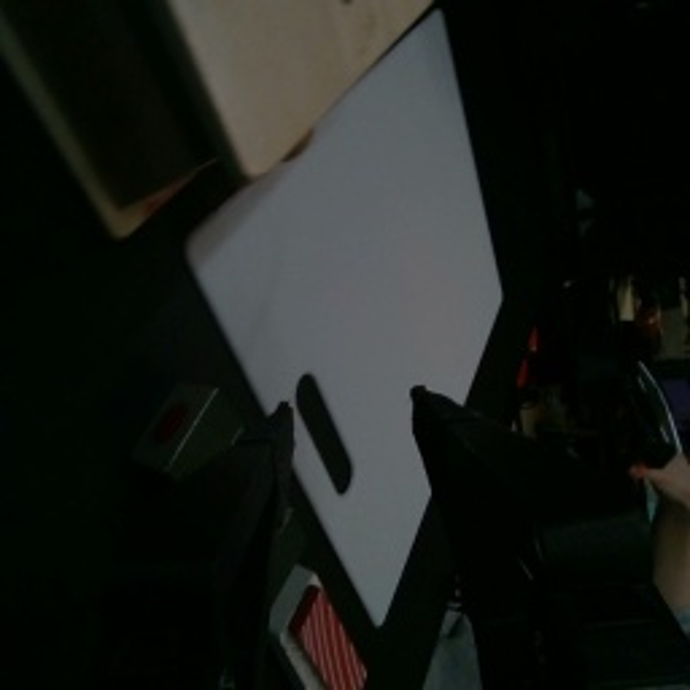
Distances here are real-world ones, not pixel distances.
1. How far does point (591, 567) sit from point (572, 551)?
0.4 cm
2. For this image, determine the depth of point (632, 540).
7.2 cm
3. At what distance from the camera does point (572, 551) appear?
7.1 cm
